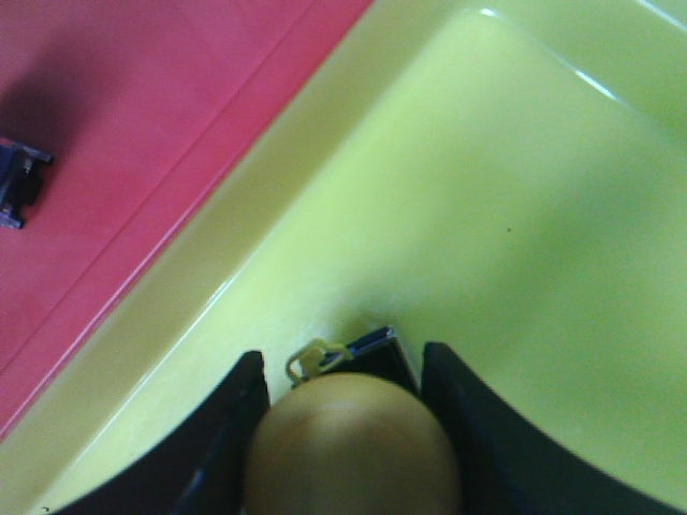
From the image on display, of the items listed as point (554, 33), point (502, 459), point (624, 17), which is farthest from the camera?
point (554, 33)

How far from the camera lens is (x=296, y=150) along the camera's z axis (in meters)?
0.170

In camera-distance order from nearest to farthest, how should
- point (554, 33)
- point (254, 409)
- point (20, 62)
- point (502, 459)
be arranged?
point (502, 459)
point (254, 409)
point (554, 33)
point (20, 62)

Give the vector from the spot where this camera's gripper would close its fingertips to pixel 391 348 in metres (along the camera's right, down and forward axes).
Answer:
(0.012, -0.001, 0.043)

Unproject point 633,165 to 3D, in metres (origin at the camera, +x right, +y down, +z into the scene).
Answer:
(0.091, -0.025, 0.165)

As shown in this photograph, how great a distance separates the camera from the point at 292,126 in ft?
0.532

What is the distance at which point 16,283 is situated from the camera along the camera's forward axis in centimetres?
19.4

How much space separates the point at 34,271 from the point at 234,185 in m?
0.090

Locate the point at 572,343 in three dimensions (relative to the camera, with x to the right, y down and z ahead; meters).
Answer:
(0.071, 0.030, 0.162)

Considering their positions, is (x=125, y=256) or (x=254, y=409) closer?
(x=254, y=409)

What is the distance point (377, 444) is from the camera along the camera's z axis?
8.5 cm

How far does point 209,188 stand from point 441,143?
3.02 inches

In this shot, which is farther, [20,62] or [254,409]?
[20,62]

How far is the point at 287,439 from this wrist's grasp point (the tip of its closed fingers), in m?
0.031

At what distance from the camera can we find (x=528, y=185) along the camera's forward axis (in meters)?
0.169

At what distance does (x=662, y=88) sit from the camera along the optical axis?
15.4 cm

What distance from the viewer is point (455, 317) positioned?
0.169m

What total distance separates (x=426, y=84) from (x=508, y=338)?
3.45 inches

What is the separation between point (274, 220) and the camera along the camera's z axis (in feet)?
0.595

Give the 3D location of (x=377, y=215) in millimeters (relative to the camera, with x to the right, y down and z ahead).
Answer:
(12, -10, 176)

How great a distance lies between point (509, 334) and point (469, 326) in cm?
1.2

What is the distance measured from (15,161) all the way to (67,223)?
0.087 ft

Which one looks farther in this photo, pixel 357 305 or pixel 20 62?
pixel 20 62

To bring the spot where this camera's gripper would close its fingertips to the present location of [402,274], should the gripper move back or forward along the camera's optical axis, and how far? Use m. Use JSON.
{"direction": "forward", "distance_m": 0.057}

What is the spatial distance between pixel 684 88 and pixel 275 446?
146 mm

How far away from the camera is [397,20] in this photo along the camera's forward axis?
0.167m

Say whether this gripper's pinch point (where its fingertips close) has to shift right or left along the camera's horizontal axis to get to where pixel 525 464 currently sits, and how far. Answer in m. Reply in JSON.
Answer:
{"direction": "right", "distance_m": 0.021}
